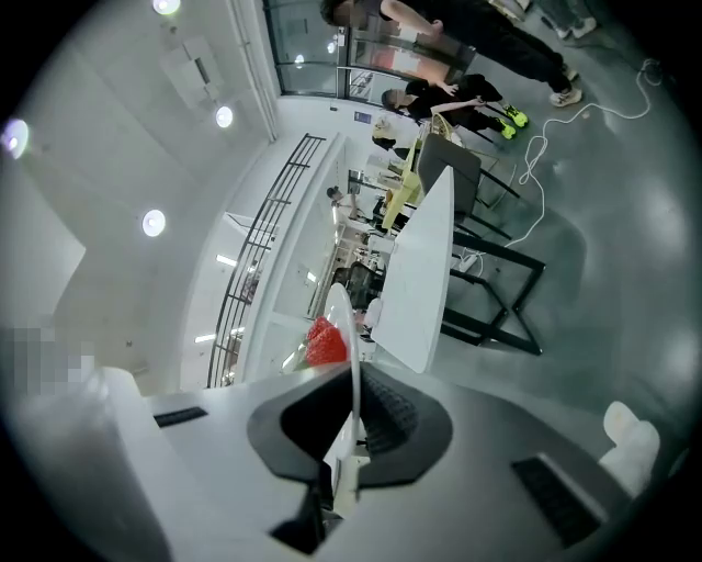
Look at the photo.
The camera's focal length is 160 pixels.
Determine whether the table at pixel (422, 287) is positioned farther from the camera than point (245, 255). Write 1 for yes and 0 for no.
0
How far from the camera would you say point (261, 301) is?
about 335 centimeters
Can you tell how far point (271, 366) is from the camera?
about 457 centimeters
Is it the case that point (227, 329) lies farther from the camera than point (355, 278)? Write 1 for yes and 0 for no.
1
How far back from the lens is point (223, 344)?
about 343 centimeters
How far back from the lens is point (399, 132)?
about 361 centimeters
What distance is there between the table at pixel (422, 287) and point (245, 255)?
about 473 centimeters
